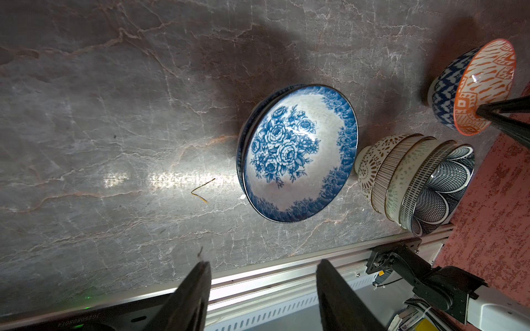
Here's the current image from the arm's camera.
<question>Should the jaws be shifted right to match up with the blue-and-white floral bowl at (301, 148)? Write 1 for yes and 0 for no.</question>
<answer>1</answer>
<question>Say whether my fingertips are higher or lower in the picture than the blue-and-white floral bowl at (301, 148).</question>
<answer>lower</answer>
